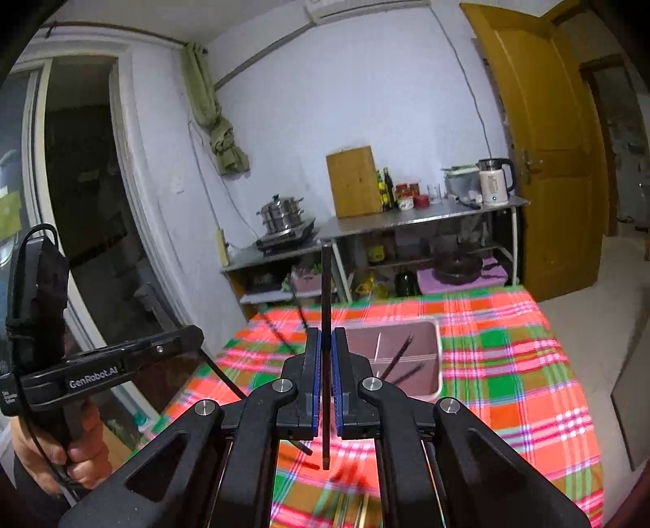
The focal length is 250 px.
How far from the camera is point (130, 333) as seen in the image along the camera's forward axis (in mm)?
2388

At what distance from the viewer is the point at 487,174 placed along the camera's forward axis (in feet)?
3.18

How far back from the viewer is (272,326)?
660 mm

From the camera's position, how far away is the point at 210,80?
127.6 cm

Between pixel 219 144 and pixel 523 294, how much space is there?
1.86m

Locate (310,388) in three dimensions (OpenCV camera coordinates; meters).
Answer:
(-0.005, 0.041, 0.081)

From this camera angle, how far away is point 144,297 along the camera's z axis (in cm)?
216.7

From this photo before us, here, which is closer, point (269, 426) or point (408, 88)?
point (269, 426)

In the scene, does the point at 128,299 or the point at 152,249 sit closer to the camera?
the point at 152,249

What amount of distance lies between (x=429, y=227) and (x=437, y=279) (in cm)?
34.9

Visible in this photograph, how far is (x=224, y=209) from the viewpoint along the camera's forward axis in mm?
1579

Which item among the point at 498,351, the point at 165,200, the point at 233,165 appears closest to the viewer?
the point at 498,351

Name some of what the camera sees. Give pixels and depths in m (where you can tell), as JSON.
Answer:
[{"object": "dark chopstick", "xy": [325, 284]}, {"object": "box", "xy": [434, 358], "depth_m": 0.244}]

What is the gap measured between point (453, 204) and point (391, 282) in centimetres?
70.4

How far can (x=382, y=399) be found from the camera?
0.236ft

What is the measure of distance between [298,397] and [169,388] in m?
2.01

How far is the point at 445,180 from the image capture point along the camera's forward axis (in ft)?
4.65

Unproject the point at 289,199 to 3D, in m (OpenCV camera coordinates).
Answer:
(-0.205, -0.441, 1.454)
